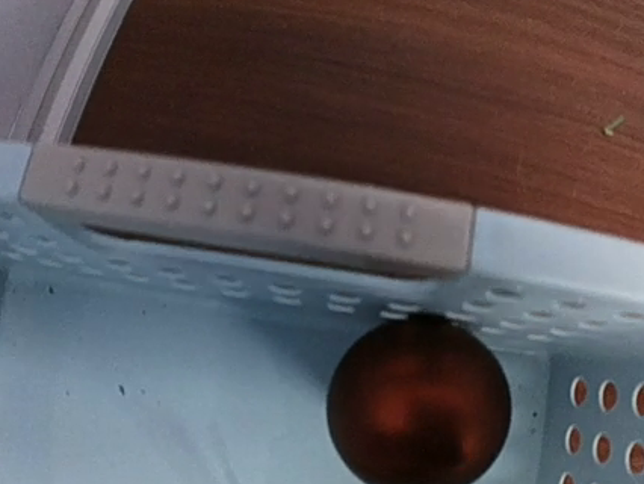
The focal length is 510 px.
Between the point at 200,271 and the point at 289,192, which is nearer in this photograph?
the point at 289,192

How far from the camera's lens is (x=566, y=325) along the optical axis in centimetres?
10.6

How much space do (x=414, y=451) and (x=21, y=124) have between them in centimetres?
18.7

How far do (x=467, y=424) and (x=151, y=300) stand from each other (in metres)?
0.102

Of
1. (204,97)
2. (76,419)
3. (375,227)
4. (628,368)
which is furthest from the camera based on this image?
(204,97)

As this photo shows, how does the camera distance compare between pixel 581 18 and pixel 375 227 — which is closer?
pixel 375 227

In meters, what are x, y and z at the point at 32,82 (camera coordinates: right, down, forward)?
(-0.128, -0.070, 0.192)

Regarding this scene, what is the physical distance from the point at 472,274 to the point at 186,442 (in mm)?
111

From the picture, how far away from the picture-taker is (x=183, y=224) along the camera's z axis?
0.260 feet

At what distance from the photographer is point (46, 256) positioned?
0.124m

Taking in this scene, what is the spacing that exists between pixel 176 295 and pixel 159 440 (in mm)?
46

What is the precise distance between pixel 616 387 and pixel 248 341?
0.356 feet

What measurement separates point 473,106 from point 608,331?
4.04 inches

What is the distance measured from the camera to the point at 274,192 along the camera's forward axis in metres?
0.080

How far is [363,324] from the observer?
0.146m

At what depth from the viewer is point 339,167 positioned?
0.557ft

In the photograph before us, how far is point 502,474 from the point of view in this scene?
0.145 m

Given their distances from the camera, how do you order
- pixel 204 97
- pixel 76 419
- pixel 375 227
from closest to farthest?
pixel 375 227 → pixel 76 419 → pixel 204 97

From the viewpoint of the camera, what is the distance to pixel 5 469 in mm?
143

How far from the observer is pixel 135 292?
155 mm

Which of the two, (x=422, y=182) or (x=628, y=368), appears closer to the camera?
(x=628, y=368)

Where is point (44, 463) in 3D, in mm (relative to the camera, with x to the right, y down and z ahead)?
(-96, 72, 144)

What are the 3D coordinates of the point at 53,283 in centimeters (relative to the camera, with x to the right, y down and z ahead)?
(-9.1, 1.3, 15.6)
